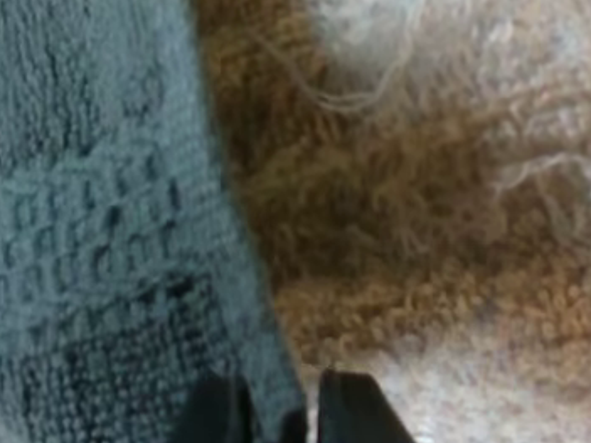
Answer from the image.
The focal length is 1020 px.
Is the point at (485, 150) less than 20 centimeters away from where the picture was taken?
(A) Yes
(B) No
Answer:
A
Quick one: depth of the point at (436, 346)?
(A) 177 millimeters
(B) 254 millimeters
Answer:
A
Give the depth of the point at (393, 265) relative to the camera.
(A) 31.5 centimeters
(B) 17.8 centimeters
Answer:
B
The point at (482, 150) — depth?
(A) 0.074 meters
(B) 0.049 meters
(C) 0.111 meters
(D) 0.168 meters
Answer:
D
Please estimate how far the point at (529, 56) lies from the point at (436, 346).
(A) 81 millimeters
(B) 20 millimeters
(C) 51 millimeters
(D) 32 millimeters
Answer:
C
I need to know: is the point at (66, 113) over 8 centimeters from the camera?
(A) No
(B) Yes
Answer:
B
